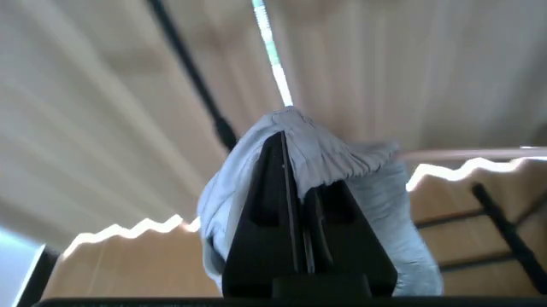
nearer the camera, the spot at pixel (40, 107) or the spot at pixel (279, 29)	the spot at pixel (279, 29)
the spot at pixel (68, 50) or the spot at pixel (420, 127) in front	the spot at pixel (68, 50)
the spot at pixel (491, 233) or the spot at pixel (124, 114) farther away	the spot at pixel (491, 233)
